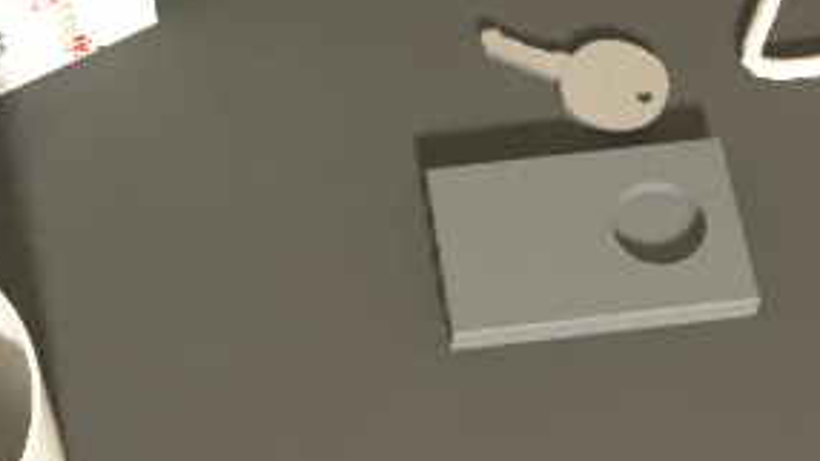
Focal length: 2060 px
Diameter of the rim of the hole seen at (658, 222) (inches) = 0.9 inches
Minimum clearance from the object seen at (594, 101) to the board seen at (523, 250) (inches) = 0.3 inches
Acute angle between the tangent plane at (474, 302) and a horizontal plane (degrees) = 0°
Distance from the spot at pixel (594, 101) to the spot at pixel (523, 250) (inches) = 2.0 inches
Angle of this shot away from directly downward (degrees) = 29°
